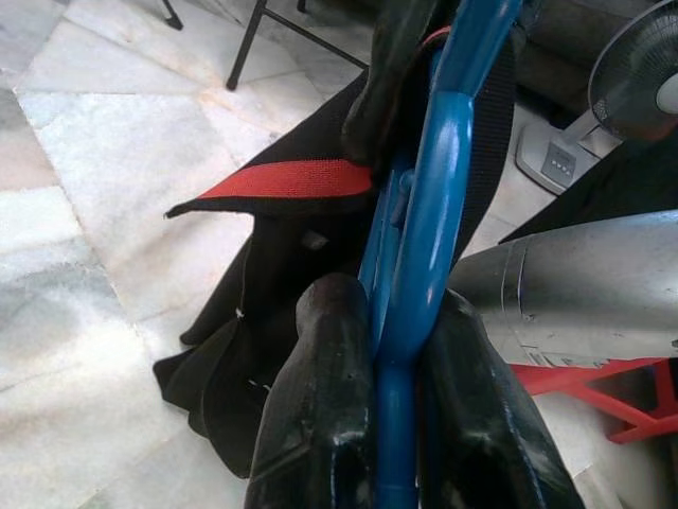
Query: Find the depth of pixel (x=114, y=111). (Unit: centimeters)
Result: 89 centimeters.
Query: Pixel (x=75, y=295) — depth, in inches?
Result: 28 inches.
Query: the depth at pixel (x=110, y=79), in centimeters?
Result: 92 centimeters.
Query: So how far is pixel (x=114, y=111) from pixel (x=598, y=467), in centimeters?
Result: 133 centimeters.
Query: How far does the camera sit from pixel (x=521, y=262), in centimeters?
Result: 33 centimeters.
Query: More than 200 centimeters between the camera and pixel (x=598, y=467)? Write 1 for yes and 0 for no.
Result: 0
